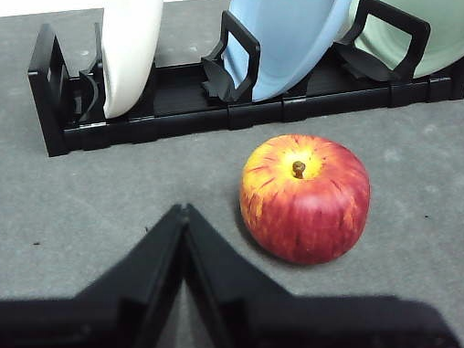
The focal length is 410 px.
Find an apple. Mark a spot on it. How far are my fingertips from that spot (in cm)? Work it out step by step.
Where the fingertips would meet: pixel (185, 233), depth ≈ 12.3 cm
Apple: pixel (303, 197), depth ≈ 21.9 cm
Forward = object depth - fingertip depth = 21.9 - 12.3 = 9.6 cm
Right of the fingertips ≈ 6.3 cm
Down from the fingertips ≈ 0.4 cm
Total distance = √(forward² + right² + down²) = √(9.6² + 6.3² + 0.4²) = 11.5 cm
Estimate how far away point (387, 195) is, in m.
0.300
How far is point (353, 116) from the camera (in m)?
0.391
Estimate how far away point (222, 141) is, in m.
0.367
